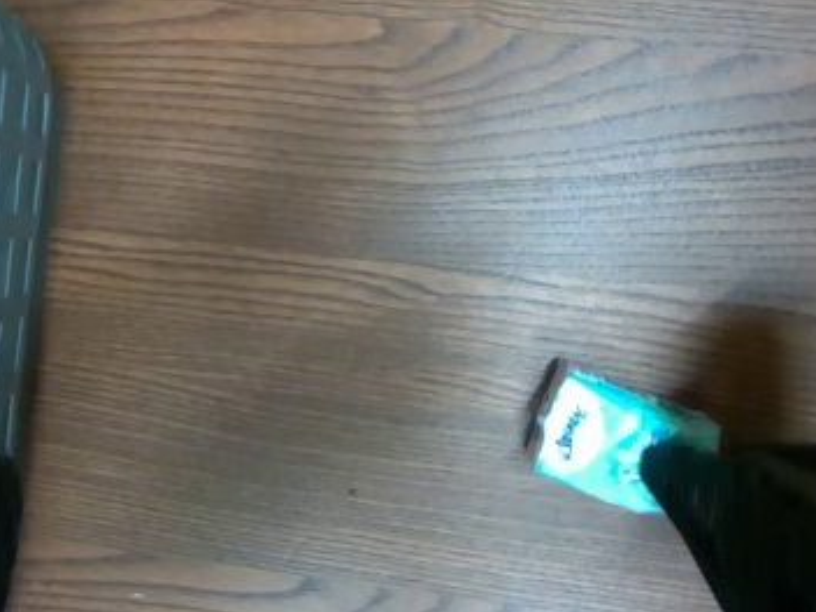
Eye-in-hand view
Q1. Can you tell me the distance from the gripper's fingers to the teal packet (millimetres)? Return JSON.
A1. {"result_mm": 278}

